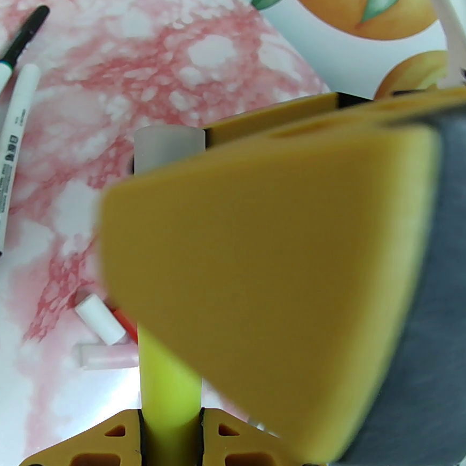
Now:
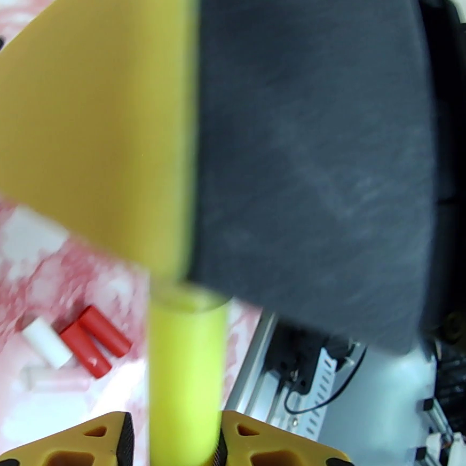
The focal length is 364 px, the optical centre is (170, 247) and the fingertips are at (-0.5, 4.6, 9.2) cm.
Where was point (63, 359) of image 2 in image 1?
[116, 336]
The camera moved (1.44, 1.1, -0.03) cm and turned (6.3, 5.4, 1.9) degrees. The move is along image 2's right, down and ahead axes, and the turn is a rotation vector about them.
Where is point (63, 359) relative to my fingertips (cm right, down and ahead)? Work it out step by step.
Match in image 1: (116, 336)
Lens distortion: too large to triangulate
Estimated depth ~ 20.2 cm
Right of the camera ~ -6.4 cm
Down from the camera ~ 6.7 cm
From the fingertips = (right, down, depth) - fingertips = (-6.4, 6.7, 20.2) - (-0.5, 4.6, 9.2) = (-5.9, 2.1, 11.0) cm
Between the fingers? no
